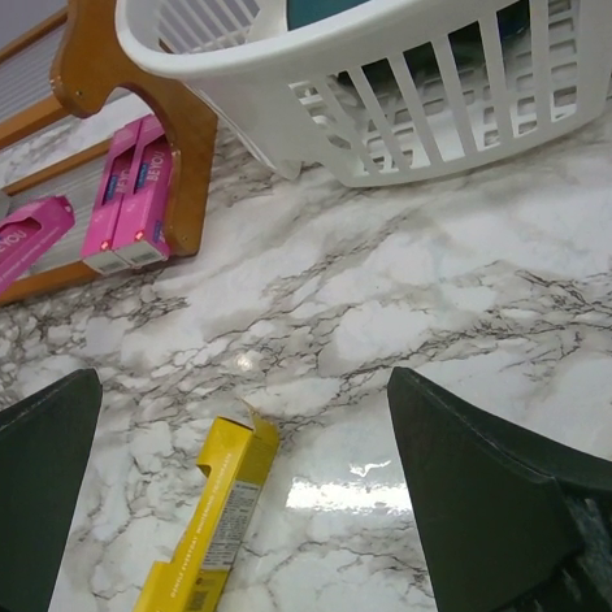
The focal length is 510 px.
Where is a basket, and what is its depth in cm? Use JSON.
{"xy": [329, 91], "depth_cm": 28.7}
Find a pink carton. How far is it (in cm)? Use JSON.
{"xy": [5, 252], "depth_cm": 42.6}
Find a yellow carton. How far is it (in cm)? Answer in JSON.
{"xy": [182, 590], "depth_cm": 29.3}
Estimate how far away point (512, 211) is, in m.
0.326
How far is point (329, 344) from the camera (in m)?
0.354
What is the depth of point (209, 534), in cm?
29.9
